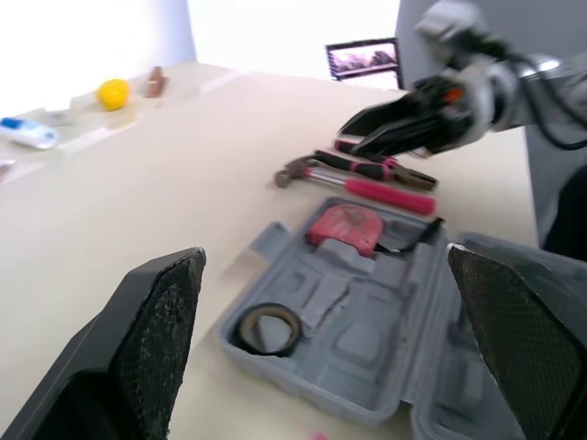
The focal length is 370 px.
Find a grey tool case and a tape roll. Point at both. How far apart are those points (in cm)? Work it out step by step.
Grey tool case: at (388, 339), depth ≈ 23.1 cm
Tape roll: at (253, 313), depth ≈ 23.9 cm
Difference in the image plane ≈ 8.8 cm
Depth difference = 23.9 − 23.1 = 0.8 cm
Straight-line distance = √(difference in the image plane² + depth difference²) = √(8.8² + 0.8²) = 8.8 cm
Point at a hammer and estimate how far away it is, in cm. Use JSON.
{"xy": [300, 169], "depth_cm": 43.4}
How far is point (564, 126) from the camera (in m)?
0.308
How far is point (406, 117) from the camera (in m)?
0.323
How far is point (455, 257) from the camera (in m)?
0.102
